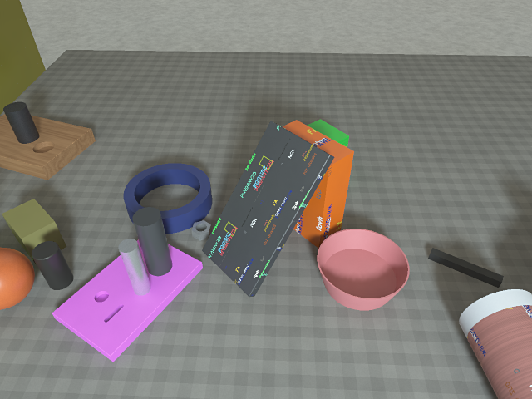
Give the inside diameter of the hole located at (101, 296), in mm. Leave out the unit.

13

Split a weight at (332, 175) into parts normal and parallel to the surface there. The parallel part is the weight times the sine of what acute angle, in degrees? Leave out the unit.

90

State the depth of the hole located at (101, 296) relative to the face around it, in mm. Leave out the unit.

5

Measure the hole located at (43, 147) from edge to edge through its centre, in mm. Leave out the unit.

27

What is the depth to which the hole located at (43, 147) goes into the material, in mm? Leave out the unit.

8

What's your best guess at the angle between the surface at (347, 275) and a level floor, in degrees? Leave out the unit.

0

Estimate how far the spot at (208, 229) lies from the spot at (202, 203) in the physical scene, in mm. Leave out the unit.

32

